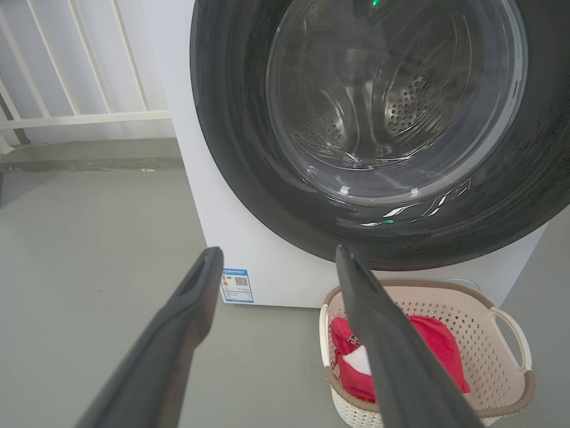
farther item, the surface at (x=550, y=41) vs the surface at (x=302, y=358) ... The surface at (x=302, y=358)
measured depth of the surface at (x=196, y=411) ... 48.1cm
estimated 3D distance, the surface at (x=196, y=411) to the surface at (x=97, y=198) ... 88.3cm
the surface at (x=370, y=145) compared to the surface at (x=97, y=198), nearer ... The surface at (x=370, y=145)
greater camera distance (the surface at (x=405, y=203), the surface at (x=73, y=207)) ... The surface at (x=73, y=207)
spatial distance the surface at (x=302, y=358) to the surface at (x=370, y=145) ... 42.2cm
